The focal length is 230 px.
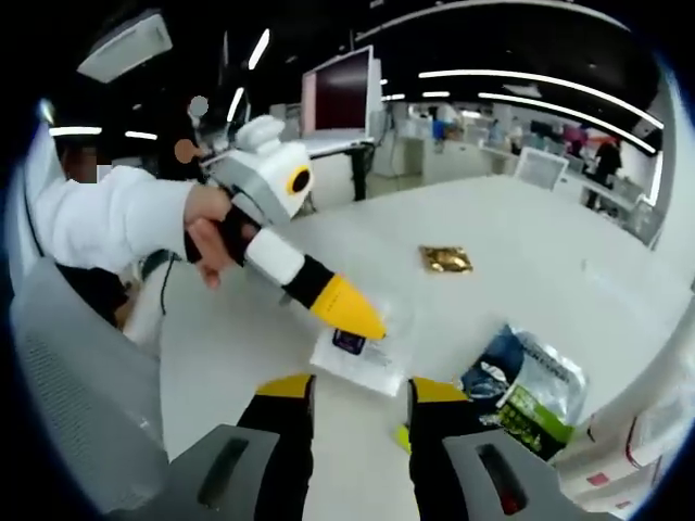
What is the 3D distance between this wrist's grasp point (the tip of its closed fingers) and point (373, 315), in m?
0.031

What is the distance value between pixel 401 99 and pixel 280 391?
15.624ft

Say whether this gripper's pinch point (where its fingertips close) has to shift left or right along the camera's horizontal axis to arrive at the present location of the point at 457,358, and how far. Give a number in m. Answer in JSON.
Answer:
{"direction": "right", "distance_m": 0.069}

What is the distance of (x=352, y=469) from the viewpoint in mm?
108

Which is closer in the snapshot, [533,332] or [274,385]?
[274,385]

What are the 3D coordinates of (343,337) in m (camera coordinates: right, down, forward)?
(-0.012, 0.043, 0.147)

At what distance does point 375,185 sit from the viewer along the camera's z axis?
3.008 m

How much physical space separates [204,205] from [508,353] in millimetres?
273

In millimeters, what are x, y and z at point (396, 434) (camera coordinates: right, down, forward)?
(24, 111, 127)

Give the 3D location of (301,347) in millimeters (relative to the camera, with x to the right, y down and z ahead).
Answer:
(-54, 69, 194)

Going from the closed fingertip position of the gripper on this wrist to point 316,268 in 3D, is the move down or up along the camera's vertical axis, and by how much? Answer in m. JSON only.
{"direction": "up", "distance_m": 0.057}

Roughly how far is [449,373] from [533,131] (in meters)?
4.216

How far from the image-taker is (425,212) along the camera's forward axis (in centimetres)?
43.3

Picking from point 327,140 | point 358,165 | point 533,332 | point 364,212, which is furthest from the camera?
point 358,165

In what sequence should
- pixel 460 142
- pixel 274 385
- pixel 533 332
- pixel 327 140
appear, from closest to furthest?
pixel 274 385, pixel 533 332, pixel 327 140, pixel 460 142

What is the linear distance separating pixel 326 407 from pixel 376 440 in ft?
0.145

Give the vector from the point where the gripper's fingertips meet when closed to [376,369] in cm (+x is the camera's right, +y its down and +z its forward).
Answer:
(-0.2, 1.0, 1.5)

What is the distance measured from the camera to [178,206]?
130mm

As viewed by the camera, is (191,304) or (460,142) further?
(460,142)

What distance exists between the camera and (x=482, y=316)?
0.208 meters

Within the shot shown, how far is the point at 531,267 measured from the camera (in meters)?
0.267

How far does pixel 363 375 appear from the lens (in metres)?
0.143

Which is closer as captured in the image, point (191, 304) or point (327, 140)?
point (191, 304)

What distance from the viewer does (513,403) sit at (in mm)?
126

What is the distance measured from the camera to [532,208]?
1.539ft

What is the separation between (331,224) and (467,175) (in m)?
2.352

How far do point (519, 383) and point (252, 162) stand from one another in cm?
26.6
